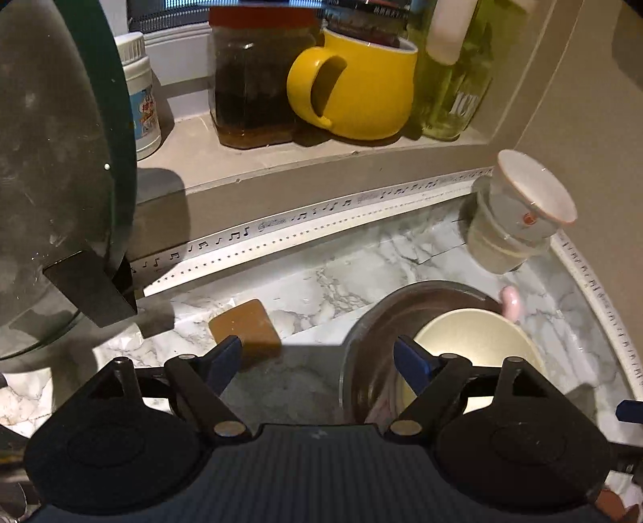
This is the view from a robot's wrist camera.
> So how much further back is point x=482, y=78 than point x=105, y=82, then?
(1) 989 mm (2) 128 mm (3) 253 mm (4) 500 mm
(2) 128 mm
> I need to know which is nearer the camera, point x=435, y=215 or point x=274, y=126.
(1) point x=274, y=126 (2) point x=435, y=215
(1) point x=274, y=126
> Camera-to-point x=158, y=46 range?
(1) 150 mm (2) 79 mm
(1) 150 mm
> Does point x=464, y=450 fall at a range of less than 80 mm from the camera?
(1) Yes (2) No
(1) Yes
> Tell me the distance between point x=105, y=82 and point x=482, y=78.
(1) 281 mm (2) 140 mm
(1) 281 mm
> Depth reading at point x=304, y=138?
(1) 139 mm (2) 217 mm
(2) 217 mm
